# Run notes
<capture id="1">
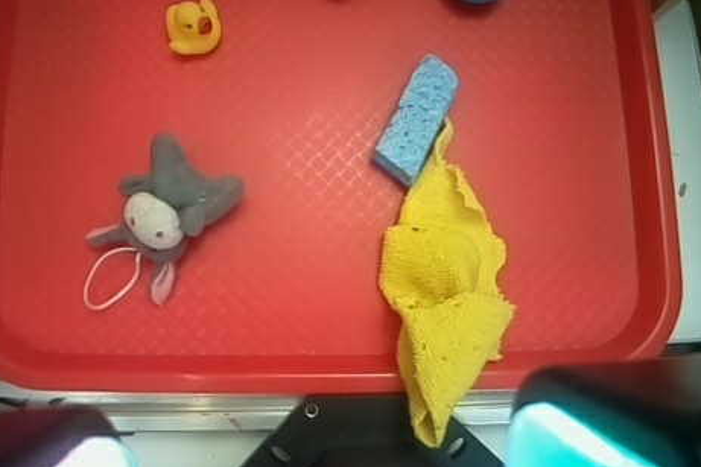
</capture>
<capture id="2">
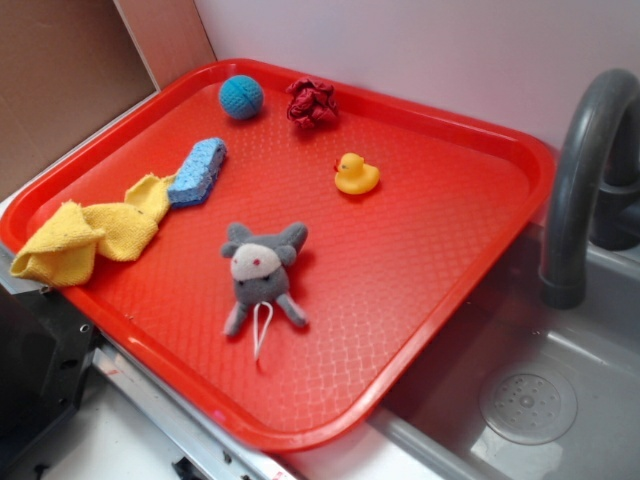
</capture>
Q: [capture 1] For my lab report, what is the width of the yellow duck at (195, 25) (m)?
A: 0.033 m or so.
